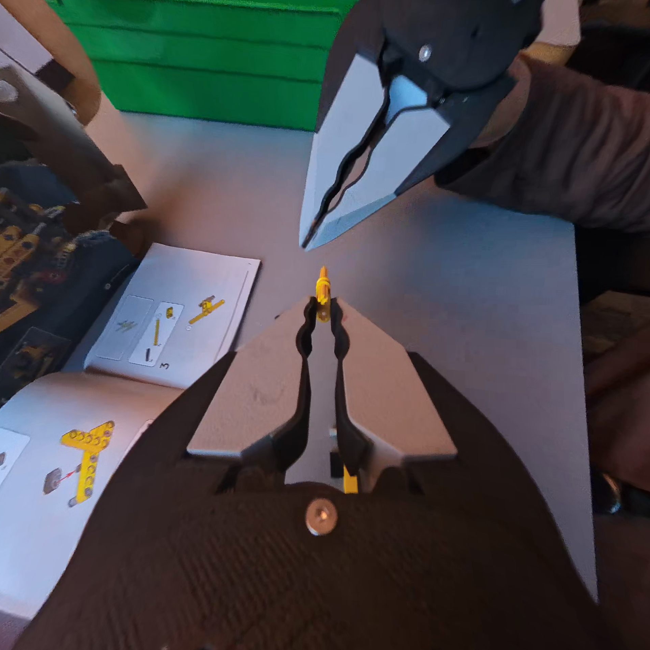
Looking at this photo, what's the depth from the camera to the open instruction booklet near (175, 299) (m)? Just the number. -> 0.227
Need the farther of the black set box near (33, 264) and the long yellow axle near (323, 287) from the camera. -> black set box
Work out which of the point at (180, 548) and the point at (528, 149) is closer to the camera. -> point at (180, 548)
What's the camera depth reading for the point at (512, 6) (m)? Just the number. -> 0.125
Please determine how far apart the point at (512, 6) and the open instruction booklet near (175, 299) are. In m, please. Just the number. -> 0.264
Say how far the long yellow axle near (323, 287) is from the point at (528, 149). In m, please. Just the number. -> 0.236
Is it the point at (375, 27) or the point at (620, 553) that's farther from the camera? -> point at (620, 553)
